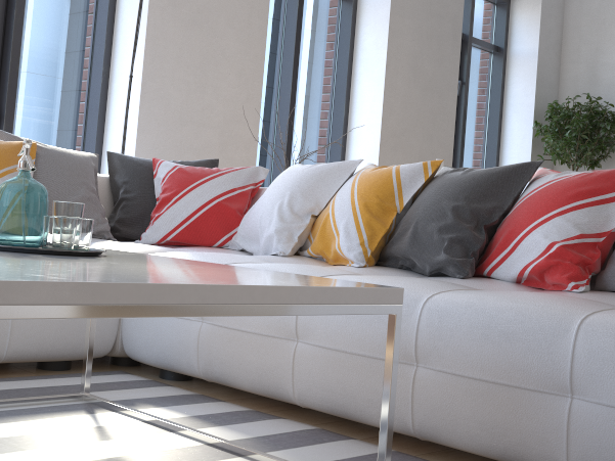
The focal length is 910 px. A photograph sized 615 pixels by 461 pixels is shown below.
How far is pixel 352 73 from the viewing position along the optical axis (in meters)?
7.27

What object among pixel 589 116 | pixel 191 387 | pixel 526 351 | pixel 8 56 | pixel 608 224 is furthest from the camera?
pixel 589 116

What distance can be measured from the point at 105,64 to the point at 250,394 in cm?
320

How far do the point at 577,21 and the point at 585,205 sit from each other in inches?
267

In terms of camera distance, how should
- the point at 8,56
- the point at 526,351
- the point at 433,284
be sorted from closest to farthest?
the point at 526,351, the point at 433,284, the point at 8,56

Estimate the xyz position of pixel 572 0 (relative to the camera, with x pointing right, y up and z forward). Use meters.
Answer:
(2.63, 2.29, 9.00)

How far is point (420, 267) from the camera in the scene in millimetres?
3051

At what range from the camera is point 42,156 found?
3.70 metres

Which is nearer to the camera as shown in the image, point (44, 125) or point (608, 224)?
point (608, 224)

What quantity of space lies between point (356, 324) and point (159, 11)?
3.54 m

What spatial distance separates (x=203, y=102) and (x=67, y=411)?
11.6ft

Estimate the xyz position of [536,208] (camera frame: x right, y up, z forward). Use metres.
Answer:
(0.70, 0.07, 2.82)

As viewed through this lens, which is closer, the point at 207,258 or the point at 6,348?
the point at 6,348

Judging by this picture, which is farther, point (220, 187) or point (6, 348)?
point (220, 187)

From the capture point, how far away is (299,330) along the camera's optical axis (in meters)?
2.56

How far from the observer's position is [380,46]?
7089mm

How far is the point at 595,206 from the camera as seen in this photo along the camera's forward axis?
2719 mm

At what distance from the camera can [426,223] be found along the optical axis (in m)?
3.04

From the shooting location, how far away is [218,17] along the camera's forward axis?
18.9ft

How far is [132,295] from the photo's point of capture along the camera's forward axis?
1.37 metres

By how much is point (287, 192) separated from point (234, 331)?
935 millimetres

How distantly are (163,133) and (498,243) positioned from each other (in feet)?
10.1

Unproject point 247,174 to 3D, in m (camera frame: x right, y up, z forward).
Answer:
(-0.27, 0.25, 4.03)
